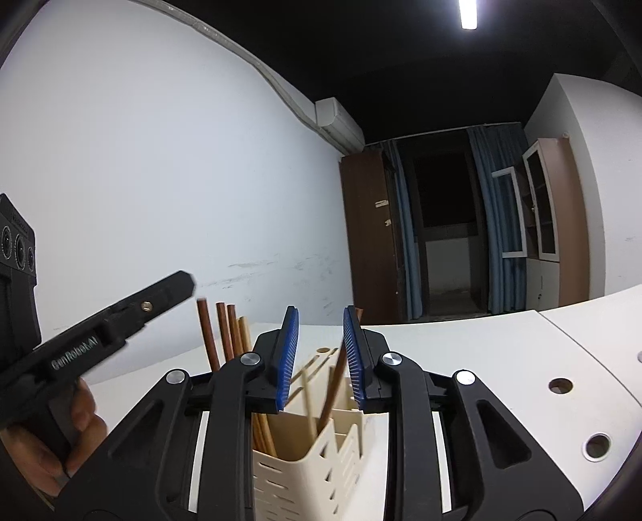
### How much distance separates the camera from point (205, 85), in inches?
34.0 in

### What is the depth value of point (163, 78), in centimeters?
65.7 cm

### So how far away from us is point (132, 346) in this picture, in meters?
0.552 m

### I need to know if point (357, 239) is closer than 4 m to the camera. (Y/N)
Y

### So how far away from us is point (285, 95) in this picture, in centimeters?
142.6 cm

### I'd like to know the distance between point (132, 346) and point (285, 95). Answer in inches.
64.9 in

